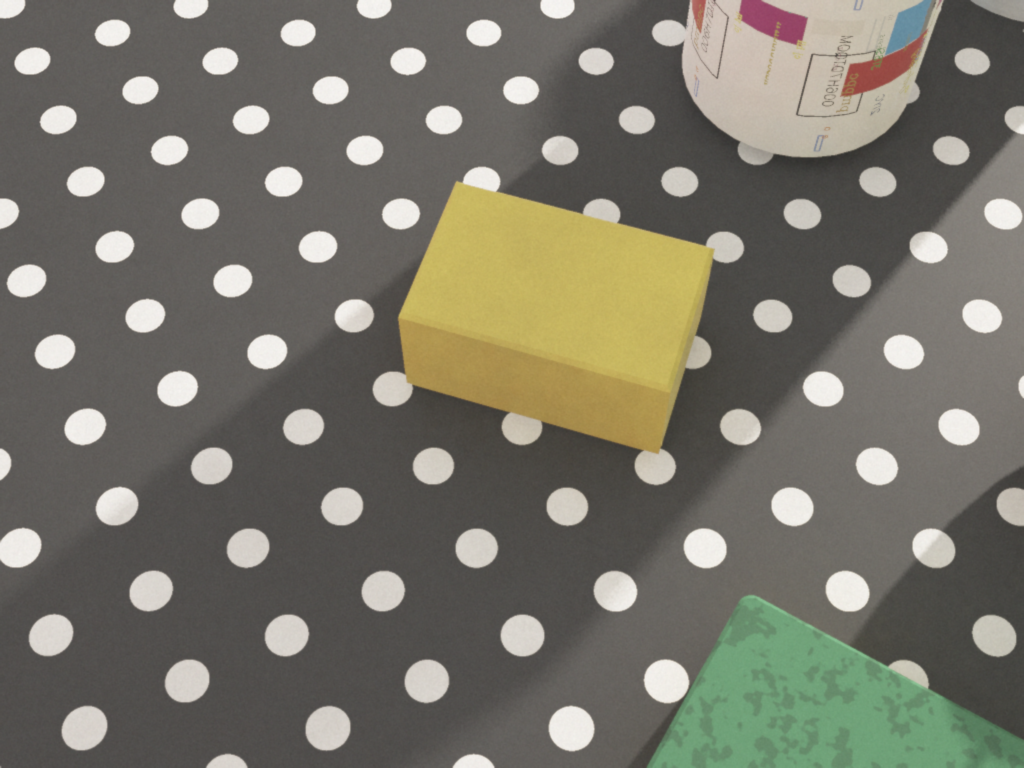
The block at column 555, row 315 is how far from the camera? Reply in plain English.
The block at column 555, row 315 is at a depth of 13.6 inches.
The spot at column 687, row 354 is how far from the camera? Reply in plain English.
The spot at column 687, row 354 is at a depth of 14.4 inches.
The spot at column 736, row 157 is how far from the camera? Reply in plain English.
The spot at column 736, row 157 is at a depth of 16.1 inches.
